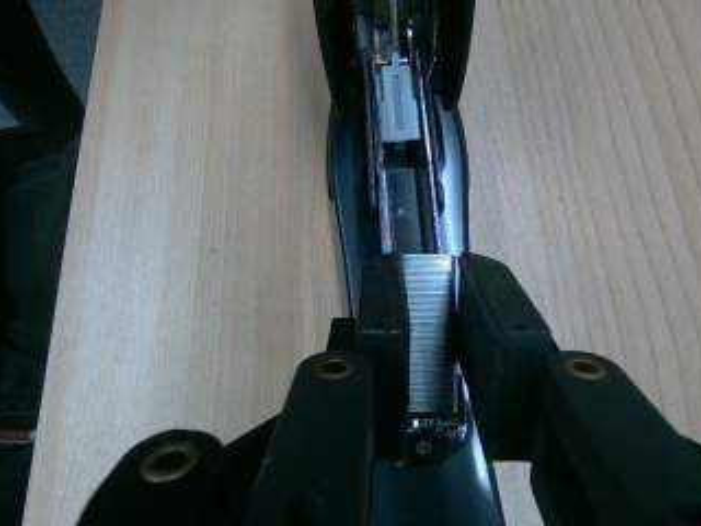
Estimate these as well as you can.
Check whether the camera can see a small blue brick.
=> no
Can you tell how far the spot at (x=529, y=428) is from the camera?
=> 0.075m
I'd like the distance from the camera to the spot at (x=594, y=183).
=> 0.182m
